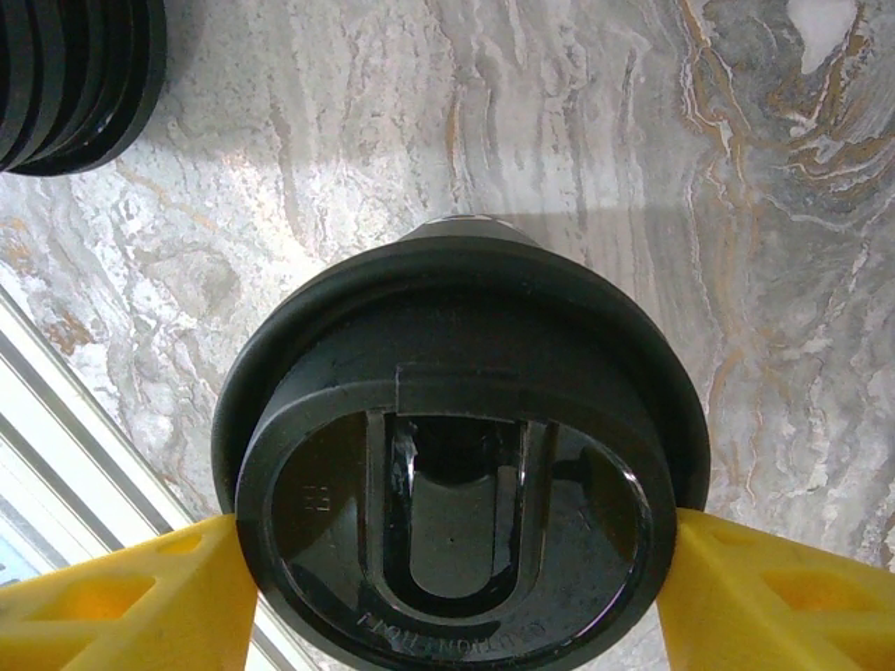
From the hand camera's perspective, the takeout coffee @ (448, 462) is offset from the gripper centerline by 0.021 meters up.
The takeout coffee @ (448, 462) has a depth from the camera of 0.080 meters.
